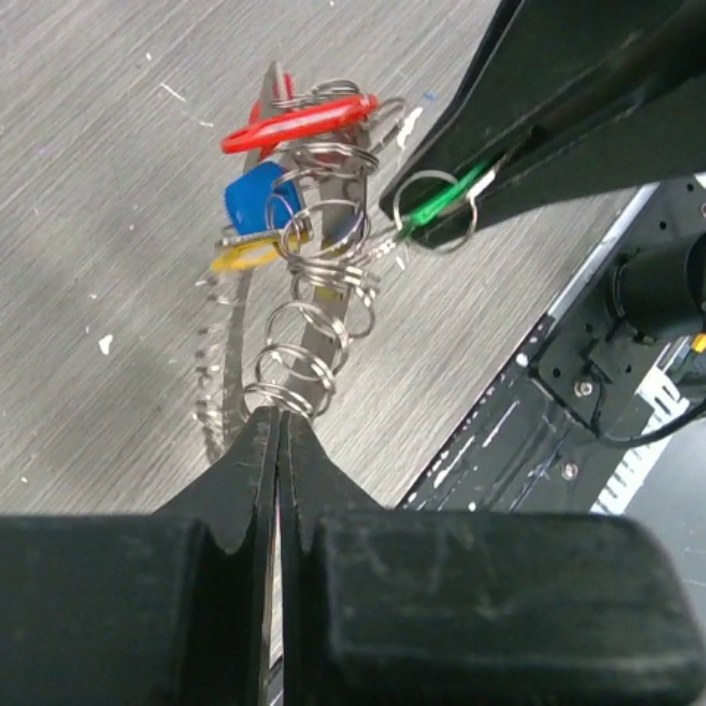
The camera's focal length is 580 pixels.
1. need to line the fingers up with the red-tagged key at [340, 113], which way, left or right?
right
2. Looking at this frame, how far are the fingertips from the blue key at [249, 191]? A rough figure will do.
approx. 7 centimetres
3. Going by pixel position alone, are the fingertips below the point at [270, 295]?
yes
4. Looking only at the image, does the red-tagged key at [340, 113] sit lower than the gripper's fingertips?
no
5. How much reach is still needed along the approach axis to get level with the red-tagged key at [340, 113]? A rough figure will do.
approx. 6 centimetres
